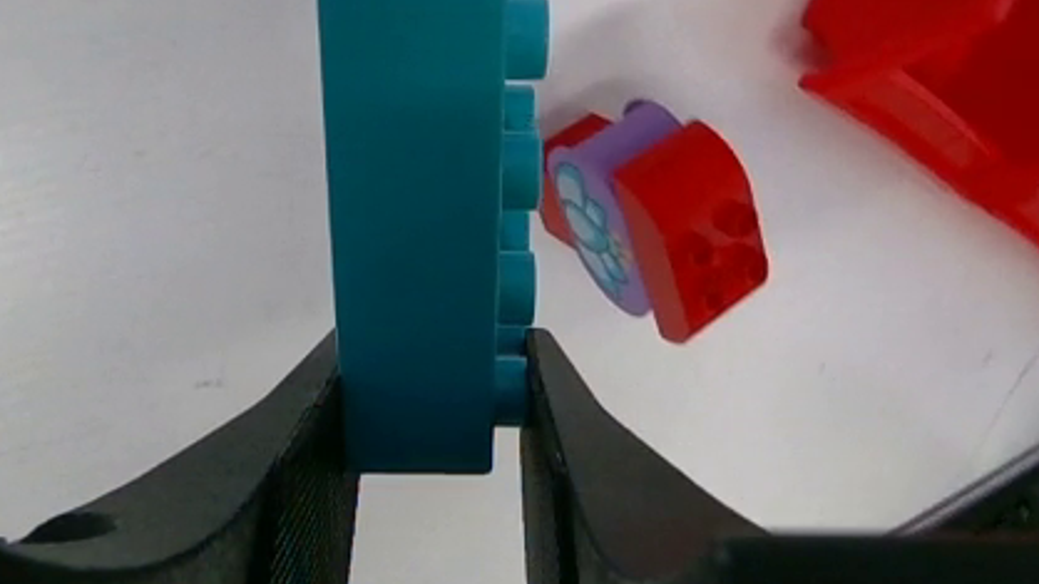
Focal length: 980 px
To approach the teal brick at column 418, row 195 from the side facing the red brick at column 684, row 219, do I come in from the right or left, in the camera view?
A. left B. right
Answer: B. right
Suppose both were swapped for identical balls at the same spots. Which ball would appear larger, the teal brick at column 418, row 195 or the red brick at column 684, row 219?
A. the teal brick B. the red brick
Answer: A. the teal brick
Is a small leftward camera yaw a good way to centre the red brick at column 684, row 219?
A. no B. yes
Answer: A. no
